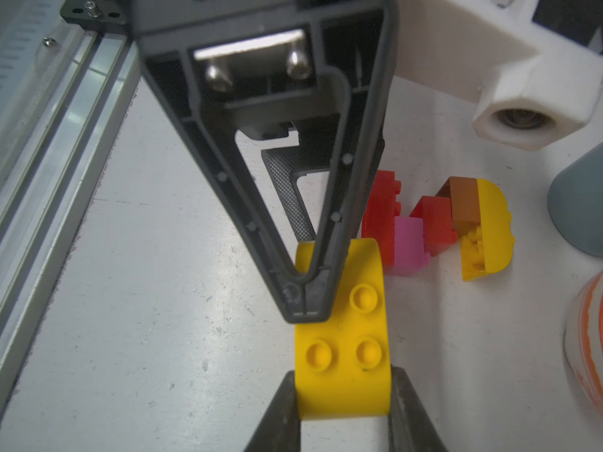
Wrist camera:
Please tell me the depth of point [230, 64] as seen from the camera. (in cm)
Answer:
6.7 centimeters
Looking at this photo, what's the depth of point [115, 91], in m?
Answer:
0.254 meters
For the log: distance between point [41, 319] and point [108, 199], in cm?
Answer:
8.8 centimeters
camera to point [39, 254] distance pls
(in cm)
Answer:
20.5 centimeters
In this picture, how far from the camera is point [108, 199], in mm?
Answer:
219 millimeters
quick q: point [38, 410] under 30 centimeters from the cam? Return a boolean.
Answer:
true
